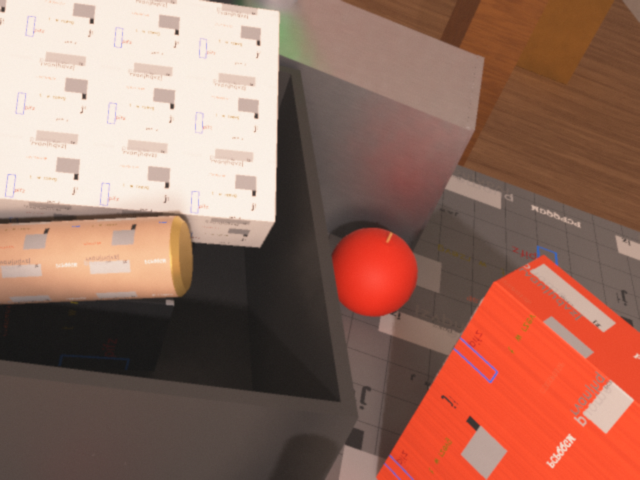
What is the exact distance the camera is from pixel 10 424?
0.467 m

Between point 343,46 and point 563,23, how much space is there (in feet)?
9.294

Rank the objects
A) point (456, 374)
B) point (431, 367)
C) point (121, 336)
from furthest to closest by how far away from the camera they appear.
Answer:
point (431, 367) > point (121, 336) > point (456, 374)

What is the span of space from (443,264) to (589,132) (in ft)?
8.534

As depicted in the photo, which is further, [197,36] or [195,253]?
[195,253]

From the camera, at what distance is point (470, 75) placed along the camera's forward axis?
89.0 cm

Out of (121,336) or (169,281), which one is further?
(121,336)

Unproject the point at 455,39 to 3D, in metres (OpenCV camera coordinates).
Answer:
(0.314, -0.464, 2.043)

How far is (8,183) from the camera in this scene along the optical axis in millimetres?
593

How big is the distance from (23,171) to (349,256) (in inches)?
11.72

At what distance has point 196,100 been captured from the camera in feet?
2.118

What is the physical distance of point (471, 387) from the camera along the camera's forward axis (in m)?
0.590

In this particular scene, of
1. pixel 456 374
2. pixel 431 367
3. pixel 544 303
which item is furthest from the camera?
pixel 431 367

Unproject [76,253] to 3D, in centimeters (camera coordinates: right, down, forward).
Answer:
(-15.4, 0.9, 55.7)

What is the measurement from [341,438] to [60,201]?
0.252 metres

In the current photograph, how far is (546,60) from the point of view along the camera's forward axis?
3.543 meters

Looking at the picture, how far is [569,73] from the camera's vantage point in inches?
140.18

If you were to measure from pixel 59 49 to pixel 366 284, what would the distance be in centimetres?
32.0

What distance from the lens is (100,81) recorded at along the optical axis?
63.2 cm

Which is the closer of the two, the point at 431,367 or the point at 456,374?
the point at 456,374

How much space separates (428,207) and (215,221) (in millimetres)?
291

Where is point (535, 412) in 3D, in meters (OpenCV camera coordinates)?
(0.137, 0.109, 0.559)

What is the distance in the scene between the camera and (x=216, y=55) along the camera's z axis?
2.170 feet
